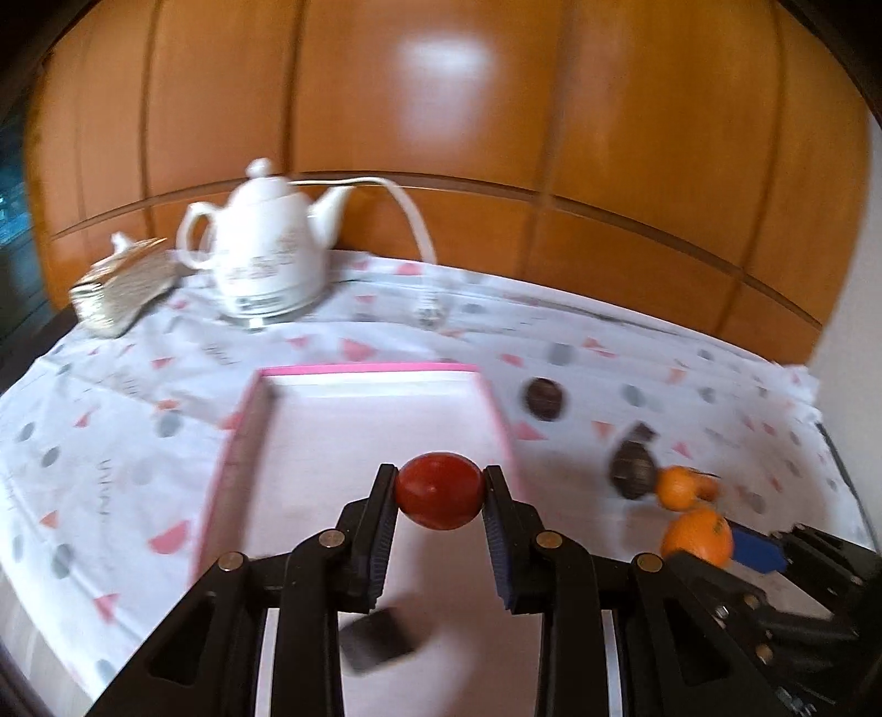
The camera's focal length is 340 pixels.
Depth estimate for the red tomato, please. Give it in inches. 4.1
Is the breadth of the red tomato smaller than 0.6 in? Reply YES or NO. NO
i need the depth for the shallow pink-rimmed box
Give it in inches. 9.3
